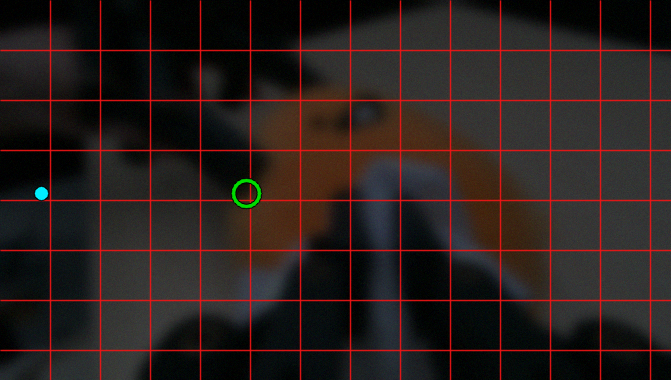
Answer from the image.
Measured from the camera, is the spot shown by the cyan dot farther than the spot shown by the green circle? yes
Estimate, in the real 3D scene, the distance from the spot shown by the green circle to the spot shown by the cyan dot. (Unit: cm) They're about 175.9 centimetres apart.
